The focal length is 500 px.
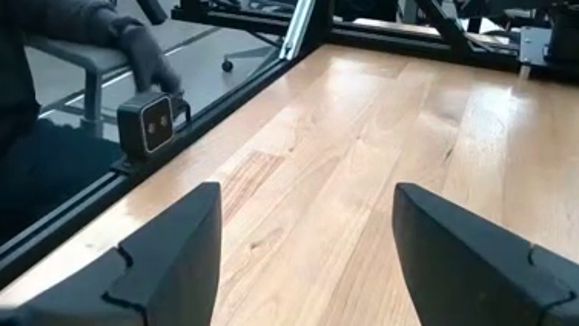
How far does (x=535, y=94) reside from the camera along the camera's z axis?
0.64 m

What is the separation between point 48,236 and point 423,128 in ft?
1.22

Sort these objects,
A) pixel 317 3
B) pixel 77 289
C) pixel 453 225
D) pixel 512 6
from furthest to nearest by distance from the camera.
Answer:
pixel 317 3, pixel 512 6, pixel 453 225, pixel 77 289

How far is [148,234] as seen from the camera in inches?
3.03

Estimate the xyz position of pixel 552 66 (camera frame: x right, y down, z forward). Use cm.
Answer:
(34.7, -12.8, 66.5)

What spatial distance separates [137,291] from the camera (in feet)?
0.20

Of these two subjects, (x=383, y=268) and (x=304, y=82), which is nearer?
(x=383, y=268)

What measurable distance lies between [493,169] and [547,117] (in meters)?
0.16

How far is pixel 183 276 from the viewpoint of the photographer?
0.236 ft

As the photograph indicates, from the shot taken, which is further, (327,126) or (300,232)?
(327,126)

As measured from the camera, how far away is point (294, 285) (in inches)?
12.89

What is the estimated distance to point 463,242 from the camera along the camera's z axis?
0.08 metres

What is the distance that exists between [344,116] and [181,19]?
0.45 metres

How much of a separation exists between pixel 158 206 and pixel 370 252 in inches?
6.48

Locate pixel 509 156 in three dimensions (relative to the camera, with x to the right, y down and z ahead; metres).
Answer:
(0.211, -0.008, 0.491)

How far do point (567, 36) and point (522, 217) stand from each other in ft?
1.25

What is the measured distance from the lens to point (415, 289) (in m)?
0.10

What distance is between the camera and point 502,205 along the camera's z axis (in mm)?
418

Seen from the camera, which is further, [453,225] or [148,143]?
[148,143]

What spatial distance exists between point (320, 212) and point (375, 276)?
0.246 ft

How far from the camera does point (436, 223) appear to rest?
0.288 ft

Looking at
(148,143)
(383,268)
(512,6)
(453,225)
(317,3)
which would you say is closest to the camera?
(453,225)

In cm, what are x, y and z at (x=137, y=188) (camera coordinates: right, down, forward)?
(-12.7, 2.1, 41.2)
